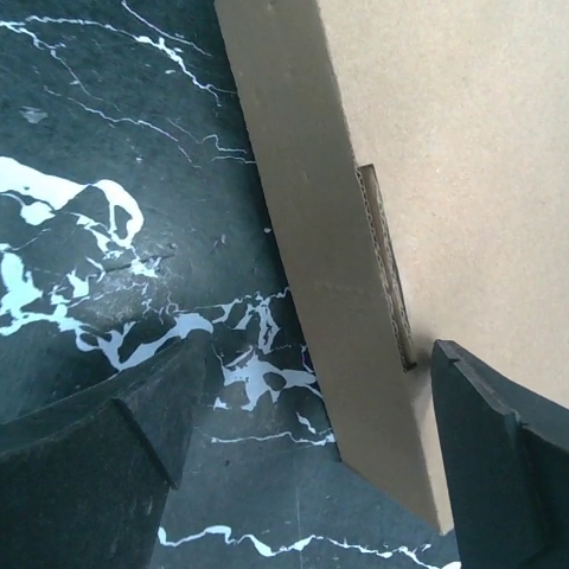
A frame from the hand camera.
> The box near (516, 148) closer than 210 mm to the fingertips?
yes
